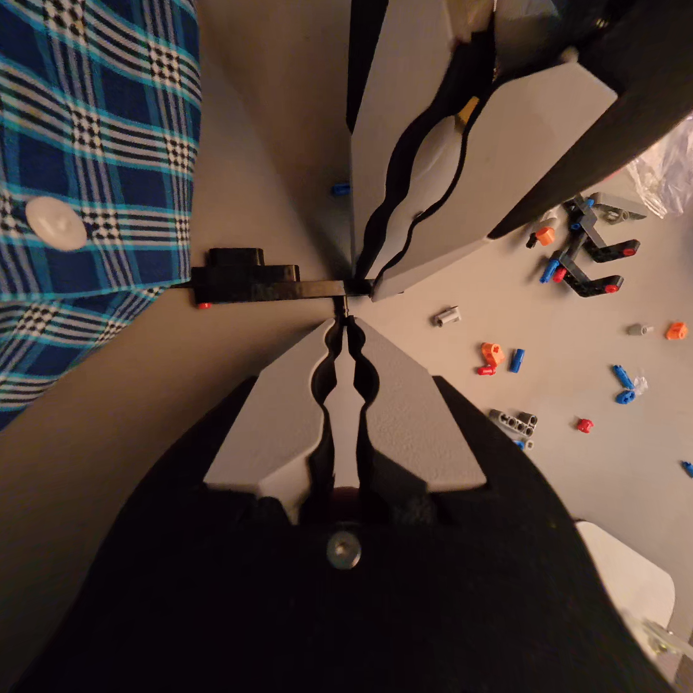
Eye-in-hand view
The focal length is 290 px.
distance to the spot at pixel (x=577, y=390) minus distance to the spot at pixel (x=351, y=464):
5.2 centimetres
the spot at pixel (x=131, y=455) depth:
12.9 centimetres
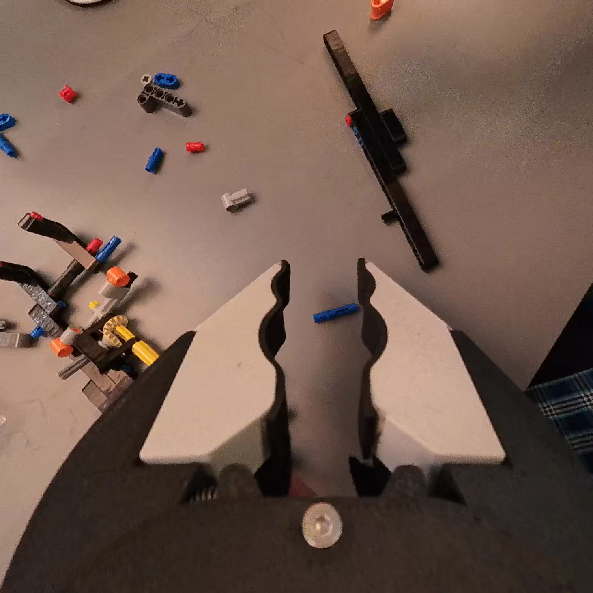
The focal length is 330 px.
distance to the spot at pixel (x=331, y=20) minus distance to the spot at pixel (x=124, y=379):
2.8 centimetres
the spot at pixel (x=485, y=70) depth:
18.5 centimetres
